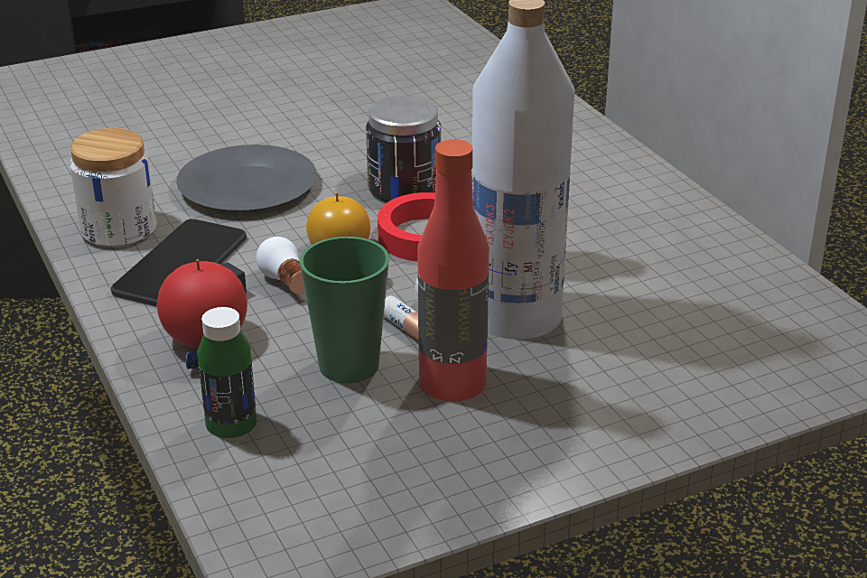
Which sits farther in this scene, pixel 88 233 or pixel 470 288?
pixel 88 233

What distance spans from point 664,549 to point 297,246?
0.911 meters

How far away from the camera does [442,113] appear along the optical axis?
1709mm

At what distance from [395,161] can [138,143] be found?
10.50 inches

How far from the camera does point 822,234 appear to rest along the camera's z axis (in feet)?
7.689

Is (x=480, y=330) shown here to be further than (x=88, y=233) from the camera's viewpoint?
No

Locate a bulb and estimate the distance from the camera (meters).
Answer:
(281,263), 1.355 meters

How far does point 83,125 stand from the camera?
1684 millimetres

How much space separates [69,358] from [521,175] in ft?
4.915

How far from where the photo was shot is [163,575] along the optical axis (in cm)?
203.9

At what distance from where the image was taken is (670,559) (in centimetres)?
206.5

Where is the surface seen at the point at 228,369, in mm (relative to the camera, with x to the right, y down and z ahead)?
(-167, 66, 1140)

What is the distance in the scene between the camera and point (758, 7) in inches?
91.41

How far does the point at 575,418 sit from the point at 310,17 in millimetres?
965

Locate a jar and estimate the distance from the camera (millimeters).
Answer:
(402, 146), 1473 millimeters

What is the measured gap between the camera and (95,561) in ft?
6.774

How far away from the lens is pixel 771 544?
6.865ft

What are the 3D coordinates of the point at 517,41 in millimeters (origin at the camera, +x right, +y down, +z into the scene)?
(70, -207, 1172)

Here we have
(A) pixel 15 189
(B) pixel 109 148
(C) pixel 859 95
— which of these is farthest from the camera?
(C) pixel 859 95
